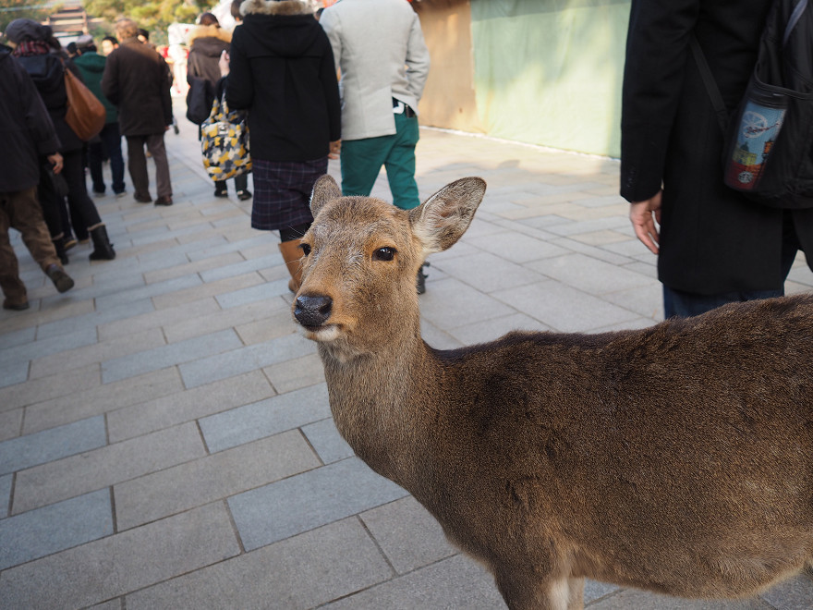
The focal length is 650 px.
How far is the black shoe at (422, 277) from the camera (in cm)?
553.5
